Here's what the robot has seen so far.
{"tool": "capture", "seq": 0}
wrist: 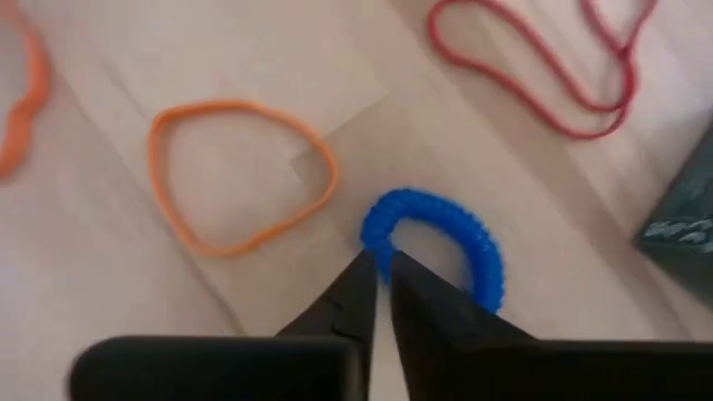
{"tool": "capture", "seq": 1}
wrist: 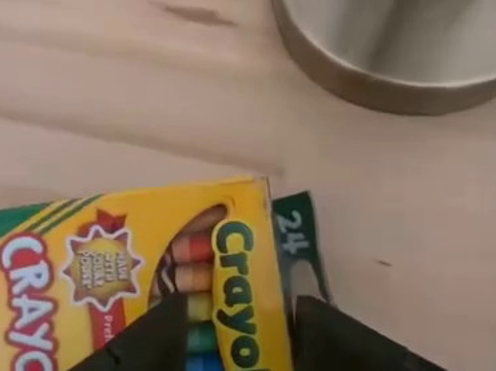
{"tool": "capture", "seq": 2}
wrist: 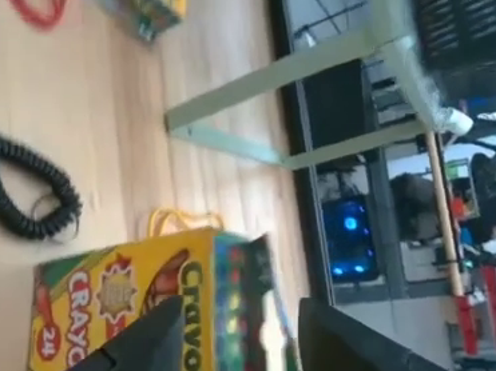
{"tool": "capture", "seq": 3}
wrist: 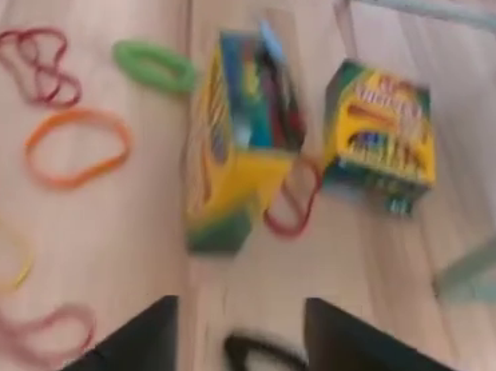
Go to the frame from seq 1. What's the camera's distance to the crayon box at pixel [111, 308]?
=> Approximately 106 mm.
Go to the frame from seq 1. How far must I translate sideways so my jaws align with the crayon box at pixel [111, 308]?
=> Left: 34 mm.
